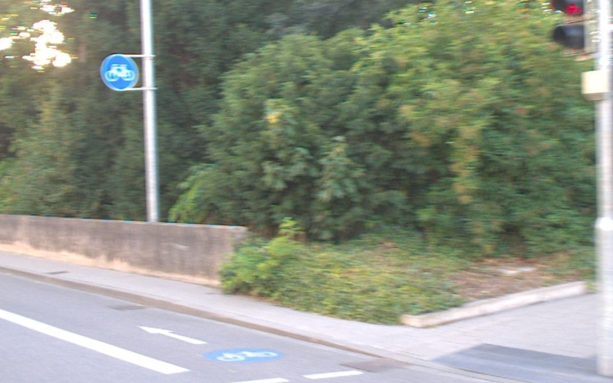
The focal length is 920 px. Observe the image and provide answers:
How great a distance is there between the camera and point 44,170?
20.9 metres

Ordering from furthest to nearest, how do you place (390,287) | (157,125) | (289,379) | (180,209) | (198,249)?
(157,125)
(180,209)
(198,249)
(390,287)
(289,379)

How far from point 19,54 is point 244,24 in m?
8.49

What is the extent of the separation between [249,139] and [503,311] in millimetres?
4776

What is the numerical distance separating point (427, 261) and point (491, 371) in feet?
12.5

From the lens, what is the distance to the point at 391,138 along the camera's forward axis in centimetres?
1274

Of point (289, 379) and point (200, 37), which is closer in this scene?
point (289, 379)

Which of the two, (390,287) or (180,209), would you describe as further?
(180,209)

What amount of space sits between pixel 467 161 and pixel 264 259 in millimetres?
2983

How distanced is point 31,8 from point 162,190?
8.32 meters

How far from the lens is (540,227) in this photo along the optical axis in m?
12.8

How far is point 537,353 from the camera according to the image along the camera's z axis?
8618 mm

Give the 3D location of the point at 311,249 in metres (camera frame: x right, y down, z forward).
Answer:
(0.07, 0.76, 12.80)

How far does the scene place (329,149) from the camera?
40.7ft

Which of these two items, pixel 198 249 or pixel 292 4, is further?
pixel 292 4

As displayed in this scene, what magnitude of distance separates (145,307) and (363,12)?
7.36 metres

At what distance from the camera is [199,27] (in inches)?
696

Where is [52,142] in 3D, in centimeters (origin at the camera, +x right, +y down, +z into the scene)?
(-577, -106, 2117)

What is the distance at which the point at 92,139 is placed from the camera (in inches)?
889

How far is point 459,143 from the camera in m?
12.2

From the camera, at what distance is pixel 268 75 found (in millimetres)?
13544

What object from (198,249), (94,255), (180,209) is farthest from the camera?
(94,255)

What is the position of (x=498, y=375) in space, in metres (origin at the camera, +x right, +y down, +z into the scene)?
(1.66, 1.52, 7.93)
